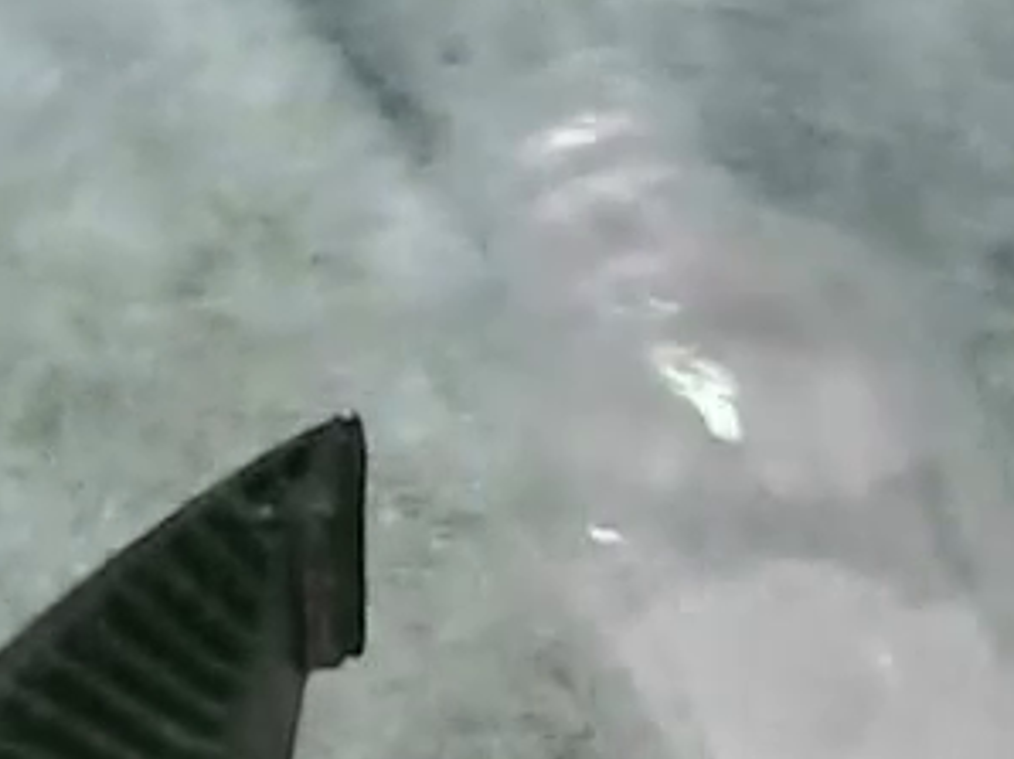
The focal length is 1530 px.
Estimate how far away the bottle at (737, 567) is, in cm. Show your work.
Real size ≈ 4.7 cm
Edge pixels: (581, 644), (973, 453)
Apparent size = √((973 - 581)² + (644 - 453)²) = 436 px
Depth = focal length · real size / apparent size = 1530 · 4.7 / 436 = 16.5 cm
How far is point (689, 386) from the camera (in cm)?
15.5
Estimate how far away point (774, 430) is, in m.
0.16
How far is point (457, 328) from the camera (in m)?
0.15
